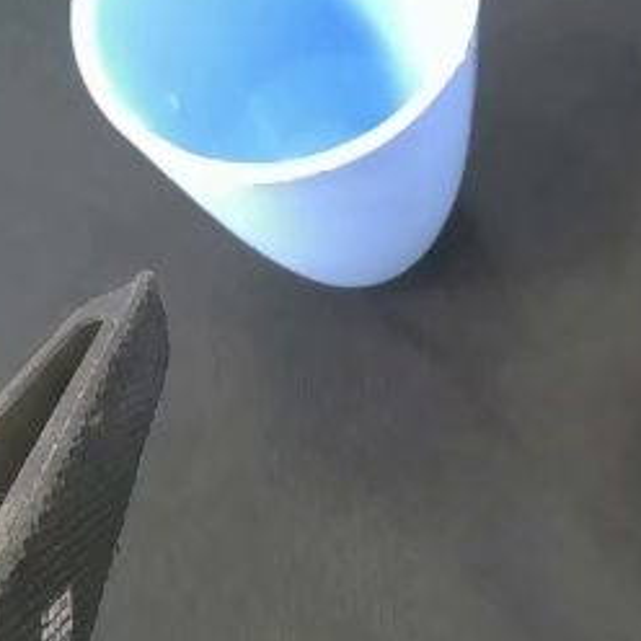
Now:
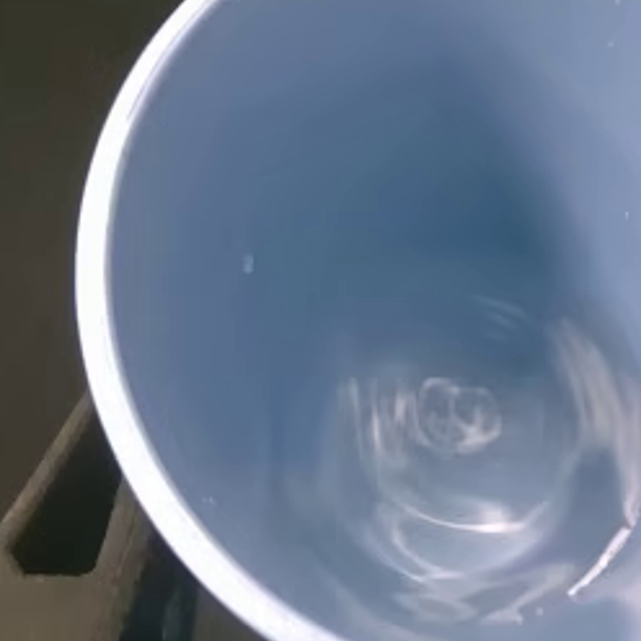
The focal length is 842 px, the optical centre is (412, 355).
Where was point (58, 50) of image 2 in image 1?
out of view
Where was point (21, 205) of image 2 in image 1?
out of view
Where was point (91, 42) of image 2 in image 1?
out of view
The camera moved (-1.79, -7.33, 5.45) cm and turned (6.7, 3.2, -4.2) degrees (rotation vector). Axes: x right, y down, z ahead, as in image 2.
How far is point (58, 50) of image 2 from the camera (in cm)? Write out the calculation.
In image 1: out of view, so can't triangulate
Estimated depth ≈ 26.2 cm
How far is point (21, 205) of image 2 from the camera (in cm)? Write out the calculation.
In image 1: out of view, so can't triangulate
Estimated depth ≈ 24.4 cm
